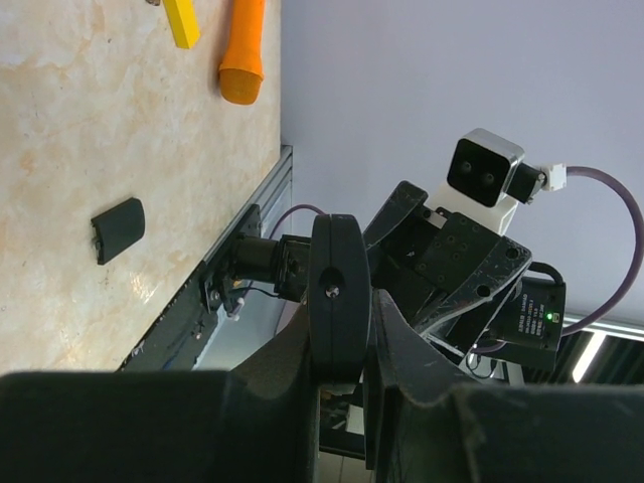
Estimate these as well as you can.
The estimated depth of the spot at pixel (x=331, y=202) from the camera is 90.9 centimeters.
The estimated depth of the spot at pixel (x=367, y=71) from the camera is 74.7 centimeters.
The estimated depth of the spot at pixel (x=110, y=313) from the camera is 37.8 centimeters.
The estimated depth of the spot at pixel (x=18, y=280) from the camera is 27.9 centimeters.
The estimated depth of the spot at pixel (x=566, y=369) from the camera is 386.7 centimeters.
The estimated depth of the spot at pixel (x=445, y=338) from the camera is 27.0 centimeters.
